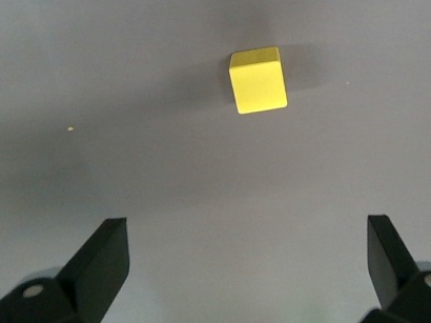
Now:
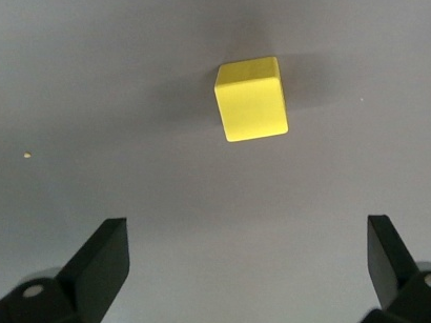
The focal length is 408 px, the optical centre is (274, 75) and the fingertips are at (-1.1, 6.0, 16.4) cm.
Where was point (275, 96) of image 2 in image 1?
[278, 77]
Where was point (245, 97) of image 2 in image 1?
[253, 76]
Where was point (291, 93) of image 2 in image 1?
[290, 76]
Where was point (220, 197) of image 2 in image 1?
[229, 165]
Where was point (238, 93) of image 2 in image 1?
[247, 73]
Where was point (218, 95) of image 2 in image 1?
[231, 75]
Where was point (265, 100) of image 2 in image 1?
[269, 80]
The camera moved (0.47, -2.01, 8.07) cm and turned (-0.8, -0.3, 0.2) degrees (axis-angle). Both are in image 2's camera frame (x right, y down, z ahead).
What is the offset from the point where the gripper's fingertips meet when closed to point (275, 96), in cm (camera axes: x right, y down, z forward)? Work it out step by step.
Same point in image 1: (278, 77)
Lens distortion: small
Without the rotation = (278, 77) rotated by (0.8, 0.3, -0.2) degrees = (280, 71)
Disparity in y = 71 - 96 = -25 px
Pixels from centre = 71 - 75 = -4 px
Depth = (focal length × move down - pixels from centre × move ahead) / disparity = (408 × (-2.01) - (-4) × 8.07) / (-25) = (-820.08 - (-32.28)) / (-25) = -787.8 / (-25) = 31.5 cm
Right of the camera = (x - centre x) × depth / focal length = (275 - 274) × 31.5 / 408 = 0.1 cm
Down from the camera = (y - centre y) × depth / focal length = (96 - 75) × 31.5 / 408 = 1.6 cm
Offset = (right, down, depth) - fingertips = (0.1, 1.6, 31.5) - (-1.1, 6.0, 16.4) = (1.2, -4.4, 15.1) cm
Would closing now pinch that exact spot? no
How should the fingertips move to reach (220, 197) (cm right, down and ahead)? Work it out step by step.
Same point in image 1: (229, 165)
Lens distortion: small
Without the rotation = (229, 165) rotated by (0.8, 0.3, -0.2) degrees = (232, 159)
Disparity in y = 159 - 197 = -38 px
Pixels from centre = 159 - 75 = 84 px
Depth = (focal length × move down - pixels from centre × move ahead) / disparity = (408 × (-2.01) - 84 × 8.07) / (-38) = (-820.08 - 677.88) / (-38) = -1497.96 / (-38) = 39.4 cm
Right of the camera = (x - centre x) × depth / focal length = (220 - 274) × 39.4 / 408 = -5.2 cm
Down from the camera = (y - centre y) × depth / focal length = (197 - 75) × 39.4 / 408 = 11.8 cm
Offset = (right, down, depth) - fingertips = (-5.2, 11.8, 39.4) - (-1.1, 6.0, 16.4) = (-4.1, 5.8, 23.0) cm
Would closing now pinch that exact spot? no
